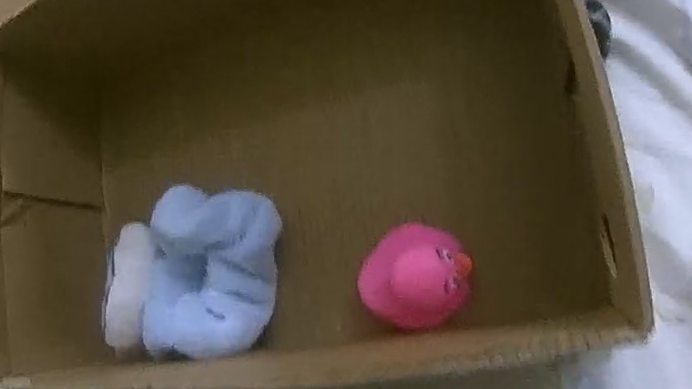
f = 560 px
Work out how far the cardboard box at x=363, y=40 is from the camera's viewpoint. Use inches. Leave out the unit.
10.5

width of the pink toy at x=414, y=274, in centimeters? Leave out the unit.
4.7

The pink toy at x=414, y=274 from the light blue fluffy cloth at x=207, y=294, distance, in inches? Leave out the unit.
3.9

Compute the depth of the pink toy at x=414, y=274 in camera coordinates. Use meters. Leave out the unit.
0.217

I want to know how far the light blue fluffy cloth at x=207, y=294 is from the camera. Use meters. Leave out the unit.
0.251

